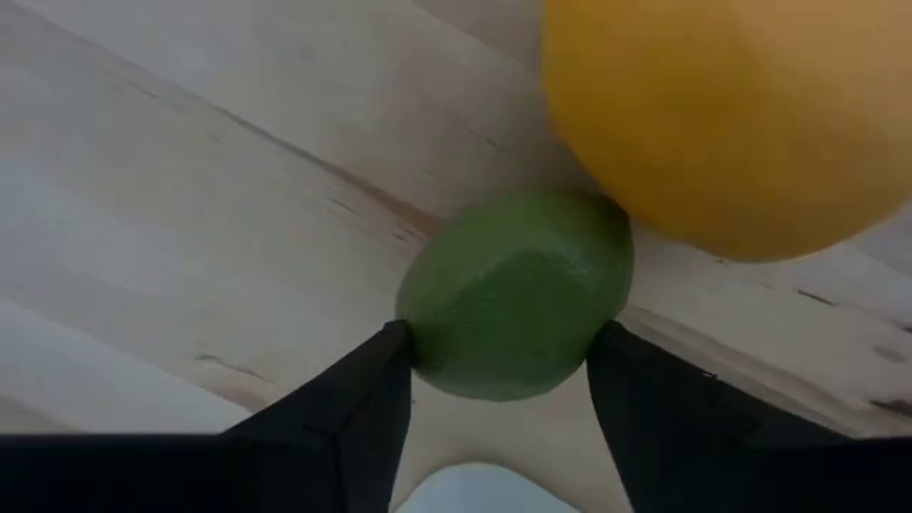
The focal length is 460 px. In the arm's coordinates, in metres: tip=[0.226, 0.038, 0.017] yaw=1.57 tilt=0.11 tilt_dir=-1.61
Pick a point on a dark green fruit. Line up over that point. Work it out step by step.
Dark green fruit: at (516, 292)
Going straight down, the gripper lands at: (506, 338)
Offset right in the picture ≈ 0.002 m
Offset up in the picture ≈ 0.016 m
Picture right, in the arm's axes = (cos(yaw), sin(yaw)) = (cos(1.57), sin(1.57)) = (0.001, 1.000)
Picture up, in the arm's axes = (-sin(yaw), cos(yaw)) = (-1.000, 0.001)
Move = offset right * picture right + offset up * picture up = 0.002 * (0.001, 1.000) + 0.016 * (-1.000, 0.001) = (-0.016, 0.002) m
Target = tip + move = (0.226, 0.038) + (-0.016, 0.002) = (0.210, 0.040) m
Distance to move = sqrt((-0.016)^2 + 0.002^2) = 0.016 m
Lined up to begin with (within 0.02 m)? 0.016 < 0.02, so yes
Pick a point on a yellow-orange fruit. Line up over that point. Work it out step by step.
Yellow-orange fruit: at (727, 114)
Going straight down, the gripper lands at: (506, 338)
Offset right in the picture ≈ 0.032 m
Offset up in the picture ≈ 0.052 m
Picture right, in the arm's axes = (cos(yaw), sin(yaw)) = (cos(1.57), sin(1.57)) = (0.001, 1.000)
Picture up, in the arm's axes = (-sin(yaw), cos(yaw)) = (-1.000, 0.001)
Move = offset right * picture right + offset up * picture up = 0.032 * (0.001, 1.000) + 0.052 * (-1.000, 0.001) = (-0.052, 0.032) m
Target = tip + move = (0.226, 0.038) + (-0.052, 0.032) = (0.174, 0.070) m
Distance to move = sqrt((-0.052)^2 + 0.032^2) = 0.061 m
Lined up to begin with (within 0.02 m)? 0.061 >= 0.02, so no
